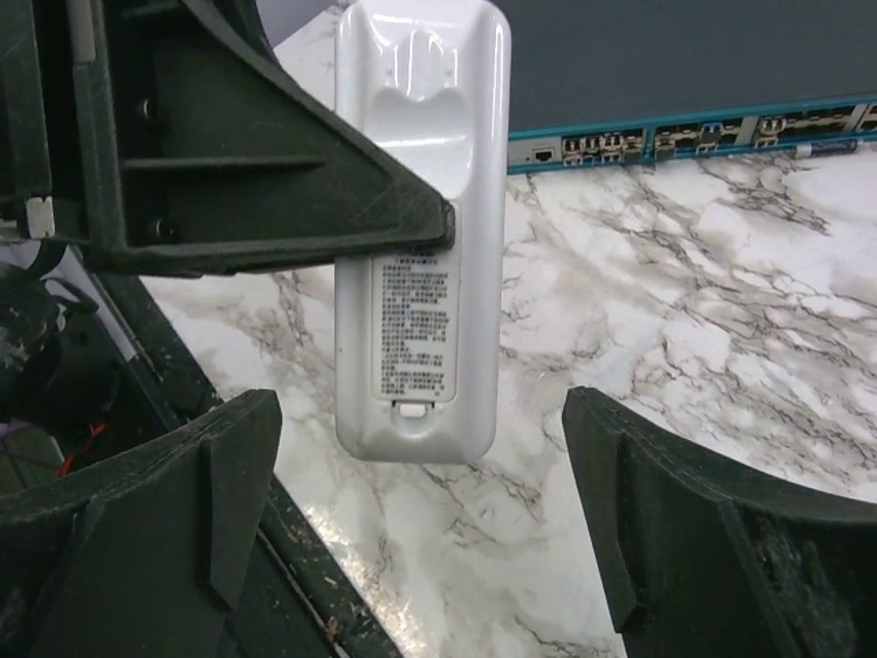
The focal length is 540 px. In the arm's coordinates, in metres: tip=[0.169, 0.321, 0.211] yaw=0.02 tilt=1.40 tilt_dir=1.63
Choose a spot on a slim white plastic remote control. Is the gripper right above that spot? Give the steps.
Slim white plastic remote control: at (421, 65)
Spot straight below the gripper: (422, 405)
Offset right in the picture ≈ 0.012 m
Offset up in the picture ≈ 0.074 m
Picture right, in the arm's axes = (cos(yaw), sin(yaw)) = (cos(0.02), sin(0.02)) = (1.000, 0.020)
Picture up, in the arm's axes = (-sin(yaw), cos(yaw)) = (-0.020, 1.000)
Move = offset right · picture right + offset up · picture up = 0.012 · (1.000, 0.020) + 0.074 · (-0.020, 1.000) = (0.011, 0.074) m
Goal = tip + move = (0.169, 0.321) + (0.011, 0.074) = (0.180, 0.395) m
Length of the move = √(0.011² + 0.074²) = 0.075 m
Lined up (within 0.02 m)? 0.075 ≥ 0.02, so no
